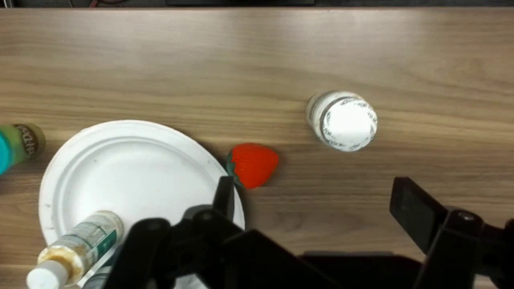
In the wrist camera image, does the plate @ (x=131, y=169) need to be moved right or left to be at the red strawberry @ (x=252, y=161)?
Right.
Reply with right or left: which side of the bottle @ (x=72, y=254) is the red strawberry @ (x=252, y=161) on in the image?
Right.
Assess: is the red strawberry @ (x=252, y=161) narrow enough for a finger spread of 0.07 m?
Yes.
